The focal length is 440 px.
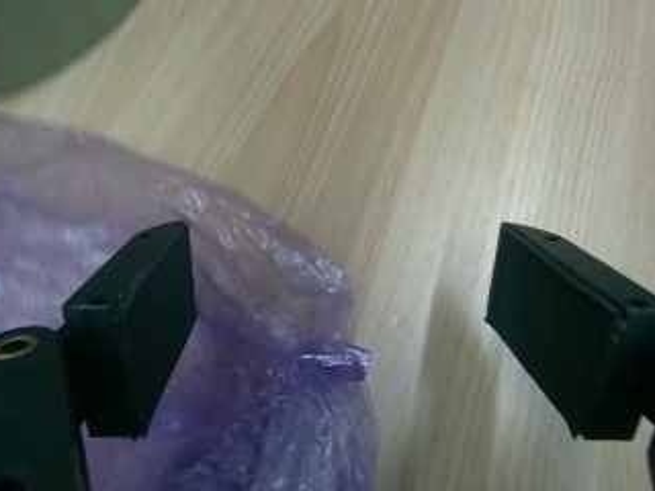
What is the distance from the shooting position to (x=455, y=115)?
0.14m

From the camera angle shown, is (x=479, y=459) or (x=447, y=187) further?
(x=447, y=187)

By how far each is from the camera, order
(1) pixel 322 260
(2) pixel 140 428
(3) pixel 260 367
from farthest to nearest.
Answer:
(1) pixel 322 260, (3) pixel 260 367, (2) pixel 140 428

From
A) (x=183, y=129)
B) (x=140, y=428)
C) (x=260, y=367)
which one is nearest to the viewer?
(x=140, y=428)

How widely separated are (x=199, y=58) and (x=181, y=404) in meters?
0.11

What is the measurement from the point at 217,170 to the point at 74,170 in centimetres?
3.9

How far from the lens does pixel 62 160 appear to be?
4.57 inches

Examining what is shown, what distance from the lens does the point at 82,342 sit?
0.06m

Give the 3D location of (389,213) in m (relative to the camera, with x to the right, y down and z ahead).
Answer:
(0.018, -0.009, 0.127)

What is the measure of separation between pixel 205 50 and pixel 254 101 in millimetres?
29

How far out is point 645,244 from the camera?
0.12 m

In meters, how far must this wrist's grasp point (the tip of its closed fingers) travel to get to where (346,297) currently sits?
0.007

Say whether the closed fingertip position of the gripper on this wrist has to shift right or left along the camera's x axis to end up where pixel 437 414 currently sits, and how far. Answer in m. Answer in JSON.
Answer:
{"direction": "right", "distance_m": 0.021}

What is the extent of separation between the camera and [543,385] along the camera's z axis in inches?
3.26

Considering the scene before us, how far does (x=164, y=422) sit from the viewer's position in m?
0.09

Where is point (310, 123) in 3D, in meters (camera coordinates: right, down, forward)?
(-0.006, -0.038, 0.138)

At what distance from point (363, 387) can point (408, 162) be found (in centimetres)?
6.7

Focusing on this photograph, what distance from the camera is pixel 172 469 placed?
8.4 cm

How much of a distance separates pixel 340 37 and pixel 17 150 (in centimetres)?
10.6

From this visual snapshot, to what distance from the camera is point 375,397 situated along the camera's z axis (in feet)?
0.36

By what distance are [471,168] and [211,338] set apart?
8.9 cm

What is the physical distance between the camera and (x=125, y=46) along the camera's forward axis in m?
0.15

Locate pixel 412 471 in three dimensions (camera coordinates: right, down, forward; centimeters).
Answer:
(2.0, 5.2, 10.3)

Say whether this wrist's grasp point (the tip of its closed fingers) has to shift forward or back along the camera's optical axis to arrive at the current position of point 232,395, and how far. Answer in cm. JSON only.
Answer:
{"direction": "back", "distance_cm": 2.4}

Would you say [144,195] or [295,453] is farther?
[144,195]

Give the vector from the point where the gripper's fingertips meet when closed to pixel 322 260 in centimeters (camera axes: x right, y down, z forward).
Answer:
(-0.6, -0.3, 0.1)

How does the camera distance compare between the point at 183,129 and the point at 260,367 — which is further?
the point at 183,129
